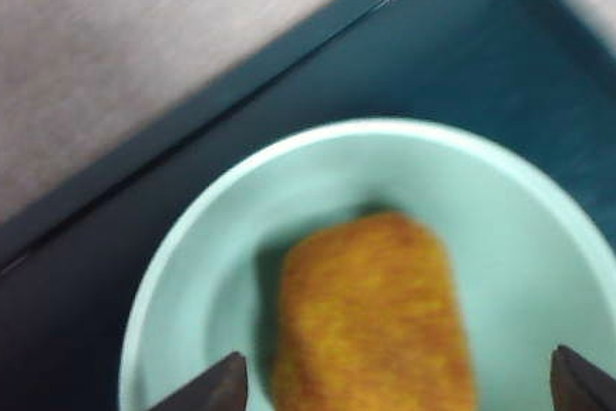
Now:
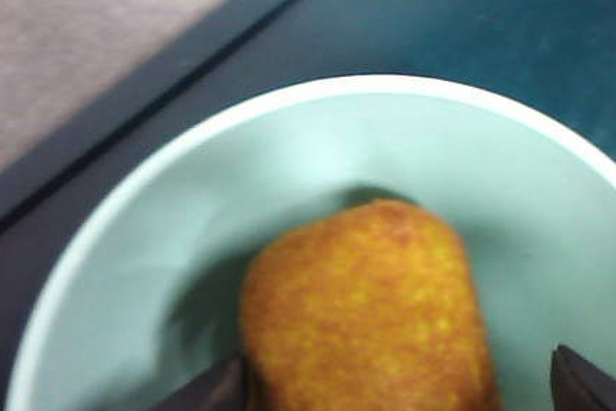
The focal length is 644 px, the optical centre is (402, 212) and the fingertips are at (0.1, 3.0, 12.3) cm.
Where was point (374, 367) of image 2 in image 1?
[385, 331]
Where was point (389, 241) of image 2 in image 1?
[396, 240]
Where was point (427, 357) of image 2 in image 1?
[423, 326]
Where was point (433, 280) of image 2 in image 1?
[428, 271]
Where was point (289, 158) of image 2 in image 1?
[318, 178]
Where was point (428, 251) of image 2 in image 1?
[426, 249]
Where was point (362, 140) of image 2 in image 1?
[372, 166]
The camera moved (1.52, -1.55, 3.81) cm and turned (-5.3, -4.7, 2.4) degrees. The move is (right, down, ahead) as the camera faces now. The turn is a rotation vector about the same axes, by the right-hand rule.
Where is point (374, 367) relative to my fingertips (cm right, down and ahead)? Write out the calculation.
Same point in image 1: (385, 331)
Lens distortion: small
Without the rotation = (385, 331) rotated by (5.3, 4.7, -2.4) degrees = (441, 270)
Parallax in y = 270 - 367 = -97 px
Pixels from centre = 270 - 212 = 58 px
Depth = (focal length × move down - pixels from centre × move ahead) / parallax = (644 × (-1.55) - 58 × 3.81) / (-97) = (-998.2 - 220.98) / (-97) = -1219.18 / (-97) = 12.6 cm
Right of the camera = (x - centre x) × depth / focal length = (374 - 402) × 12.6 / 644 = -0.5 cm
Down from the camera = (y - centre y) × depth / focal length = (367 - 212) × 12.6 / 644 = 3.0 cm
From the fingertips = (right, down, depth) - fingertips = (-0.5, 3.0, 12.6) - (0.1, 3.0, 12.3) = (-0.6, 0.0, 0.3) cm
Between the fingers? yes
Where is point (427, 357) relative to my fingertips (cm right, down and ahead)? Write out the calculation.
Same point in image 1: (423, 326)
Lens distortion: small
Without the rotation = (423, 326) rotated by (5.3, 4.7, -2.4) degrees = (479, 264)
Parallax in y = 264 - 357 = -93 px
Pixels from centre = 264 - 212 = 52 px
Depth = (focal length × move down - pixels from centre × move ahead) / parallax = (644 × (-1.55) - 52 × 3.81) / (-93) = (-998.2 - 198.12) / (-93) = -1196.32 / (-93) = 12.9 cm
Right of the camera = (x - centre x) × depth / focal length = (427 - 402) × 12.9 / 644 = 0.5 cm
Down from the camera = (y - centre y) × depth / focal length = (357 - 212) × 12.9 / 644 = 2.9 cm
From the fingertips = (right, down, depth) - fingertips = (0.5, 2.9, 12.9) - (0.1, 3.0, 12.3) = (0.4, -0.1, 0.6) cm
Between the fingers? maybe
